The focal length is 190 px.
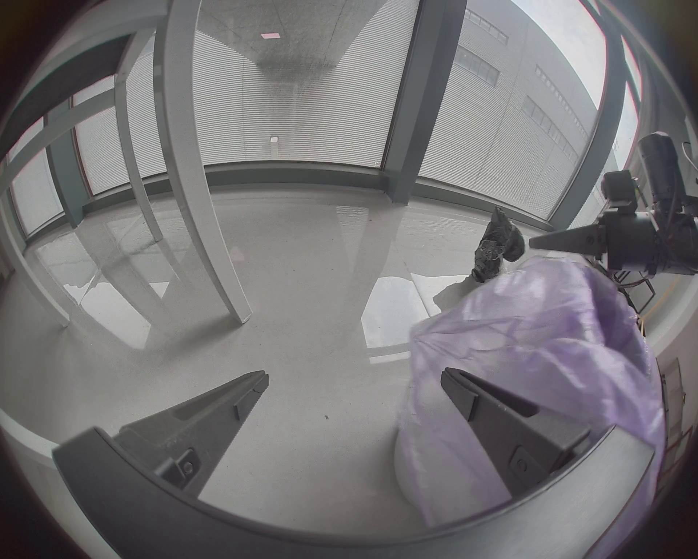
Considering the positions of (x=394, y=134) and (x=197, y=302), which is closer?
(x=197, y=302)

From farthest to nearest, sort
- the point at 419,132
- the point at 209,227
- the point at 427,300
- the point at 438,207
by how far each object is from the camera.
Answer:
the point at 438,207, the point at 419,132, the point at 427,300, the point at 209,227

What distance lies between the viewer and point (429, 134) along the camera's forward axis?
1.494 feet

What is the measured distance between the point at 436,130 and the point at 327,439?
929 mm

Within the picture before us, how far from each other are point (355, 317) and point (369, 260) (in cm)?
15.0

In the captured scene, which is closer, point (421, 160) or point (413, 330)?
point (413, 330)

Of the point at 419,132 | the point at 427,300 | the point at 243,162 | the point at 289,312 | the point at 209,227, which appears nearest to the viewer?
the point at 209,227

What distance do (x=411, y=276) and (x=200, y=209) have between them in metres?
0.381

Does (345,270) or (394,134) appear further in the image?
(394,134)

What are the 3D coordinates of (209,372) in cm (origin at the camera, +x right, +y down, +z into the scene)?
(-19.4, 12.8, 20.5)

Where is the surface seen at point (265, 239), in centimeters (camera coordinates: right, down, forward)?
(-19.0, -9.1, 39.9)

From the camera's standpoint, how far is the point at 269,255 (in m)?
0.369

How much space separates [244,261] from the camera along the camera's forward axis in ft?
1.142

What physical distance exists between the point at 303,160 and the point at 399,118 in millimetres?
370

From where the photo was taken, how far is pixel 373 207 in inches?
22.59

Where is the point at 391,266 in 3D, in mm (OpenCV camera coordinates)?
(93, -28, 407)

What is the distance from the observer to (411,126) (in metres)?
0.450

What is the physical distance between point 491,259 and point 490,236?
55mm

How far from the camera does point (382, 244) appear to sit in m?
0.453

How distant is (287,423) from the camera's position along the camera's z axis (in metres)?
0.187

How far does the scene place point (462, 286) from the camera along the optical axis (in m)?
0.410

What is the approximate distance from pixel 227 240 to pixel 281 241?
0.424 ft

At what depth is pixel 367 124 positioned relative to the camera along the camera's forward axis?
54.1 centimetres
